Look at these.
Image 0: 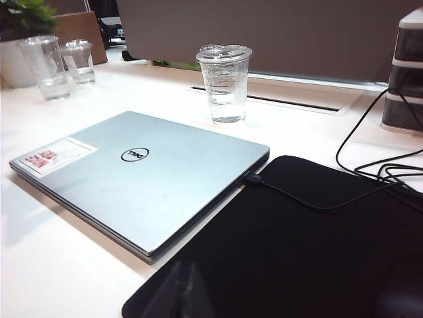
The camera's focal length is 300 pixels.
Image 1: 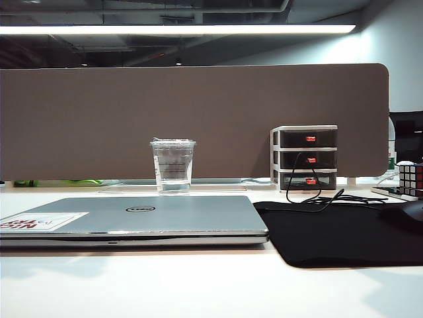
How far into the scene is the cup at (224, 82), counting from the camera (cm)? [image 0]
49.8 cm
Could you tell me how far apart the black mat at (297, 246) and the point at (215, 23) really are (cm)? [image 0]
66.5 cm
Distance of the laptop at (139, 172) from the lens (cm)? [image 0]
39.3 cm
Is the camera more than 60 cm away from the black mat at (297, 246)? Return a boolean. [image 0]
false
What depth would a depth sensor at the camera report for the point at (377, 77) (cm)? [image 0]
60.5 cm
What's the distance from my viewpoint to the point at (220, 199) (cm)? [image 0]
34.4 cm
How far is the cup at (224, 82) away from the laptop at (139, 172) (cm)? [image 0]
21.2 cm
